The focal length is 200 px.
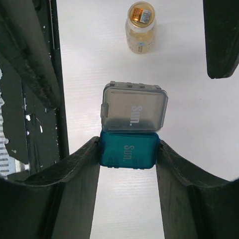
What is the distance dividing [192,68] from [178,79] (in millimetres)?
34

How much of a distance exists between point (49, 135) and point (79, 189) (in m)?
0.31

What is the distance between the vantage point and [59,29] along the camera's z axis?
0.38 meters

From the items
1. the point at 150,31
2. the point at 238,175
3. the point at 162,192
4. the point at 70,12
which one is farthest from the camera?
the point at 70,12

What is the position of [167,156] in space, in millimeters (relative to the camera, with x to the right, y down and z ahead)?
(26, 20, 102)

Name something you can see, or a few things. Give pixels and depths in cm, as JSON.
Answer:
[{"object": "teal box", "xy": [129, 148], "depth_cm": 12.9}, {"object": "grey box", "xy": [134, 108], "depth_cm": 12.0}, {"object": "vial", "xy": [141, 27], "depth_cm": 27.3}]

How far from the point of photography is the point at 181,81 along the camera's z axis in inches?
14.09

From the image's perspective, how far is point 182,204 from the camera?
0.06 meters

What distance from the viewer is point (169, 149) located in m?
0.12

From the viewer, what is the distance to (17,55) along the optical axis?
0.07m

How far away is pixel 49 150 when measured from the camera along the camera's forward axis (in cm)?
38.1

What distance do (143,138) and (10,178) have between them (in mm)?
357

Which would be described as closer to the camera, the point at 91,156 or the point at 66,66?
the point at 91,156

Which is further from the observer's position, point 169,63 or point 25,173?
point 25,173

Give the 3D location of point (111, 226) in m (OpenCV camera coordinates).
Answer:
(-0.016, 0.205, 0.373)

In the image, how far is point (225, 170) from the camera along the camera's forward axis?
35.2 centimetres

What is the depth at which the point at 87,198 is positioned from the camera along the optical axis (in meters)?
0.10

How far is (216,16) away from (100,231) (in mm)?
396
